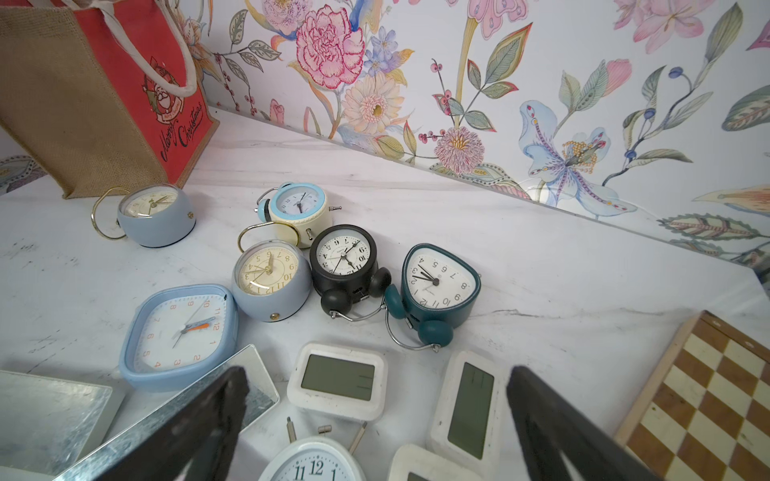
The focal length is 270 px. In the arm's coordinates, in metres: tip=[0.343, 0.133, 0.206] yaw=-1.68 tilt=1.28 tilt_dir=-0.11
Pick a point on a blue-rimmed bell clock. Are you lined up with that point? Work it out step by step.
Blue-rimmed bell clock: pixel (298, 204)
Where the gripper would land if lowered vertically: (372, 472)
Error right in the picture ≈ -0.110 m
Error up in the picture ≈ 0.262 m
Picture right, in the arm's axes = (cos(yaw), sin(yaw)) = (cos(-1.68), sin(-1.68)) = (-0.109, -0.994)
Picture up, in the arm's axes = (-sin(yaw), cos(yaw)) = (0.994, -0.109)
Move = error right × picture right + error up × picture up = -0.110 × (-0.109, -0.994) + 0.262 × (0.994, -0.109) = (0.272, 0.081) m
Goal = tip + move = (0.343, 0.133) + (0.272, 0.081) = (0.615, 0.214) m
Length of the move = √(0.272² + 0.081²) = 0.284 m
Lined up (within 0.02 m)? 0.284 ≥ 0.02, so no
